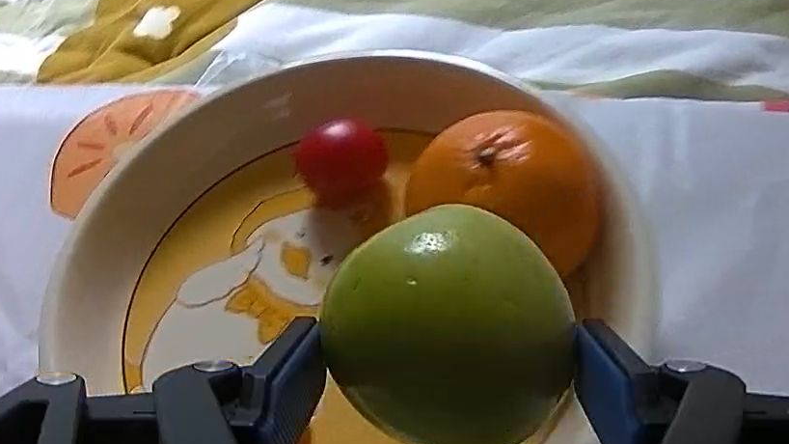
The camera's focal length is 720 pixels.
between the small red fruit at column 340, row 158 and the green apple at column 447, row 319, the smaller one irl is the small red fruit.
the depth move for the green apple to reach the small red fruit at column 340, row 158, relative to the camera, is farther
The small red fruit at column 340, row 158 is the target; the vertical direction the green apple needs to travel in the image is up.
